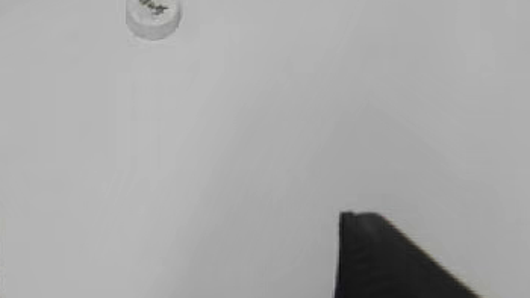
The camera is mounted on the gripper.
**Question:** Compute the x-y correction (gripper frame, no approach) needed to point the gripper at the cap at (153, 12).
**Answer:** left 0.5 cm, then down 4.3 cm

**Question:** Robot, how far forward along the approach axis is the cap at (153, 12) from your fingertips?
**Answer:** 29.5 cm

